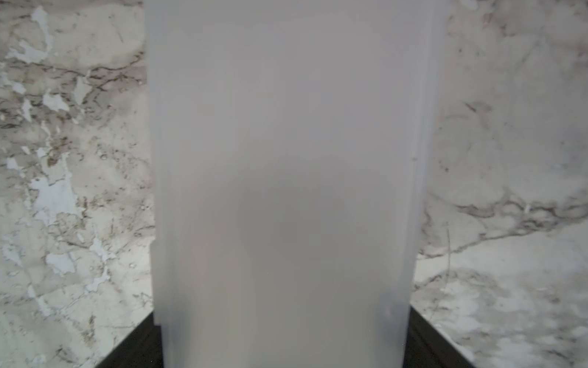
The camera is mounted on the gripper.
Operator: Work out whether the point at (454, 138) or the point at (441, 324) is the more distant one.
Robot: The point at (441, 324)
Operator: Tell me the distance between the point at (545, 225) and the point at (476, 96). Round it.
Robot: 8 centimetres
Operator: Does the point at (545, 225) or the point at (6, 68) sit farther from the camera?
Robot: The point at (545, 225)
Operator: distance from camera to the point at (528, 239)? Round it.
Robot: 15 centimetres
Operator: Determine whether the point at (476, 96) is located at a distance greater than 20 centimetres from the camera. Write 1 for yes and 0 for no.
Robot: 0
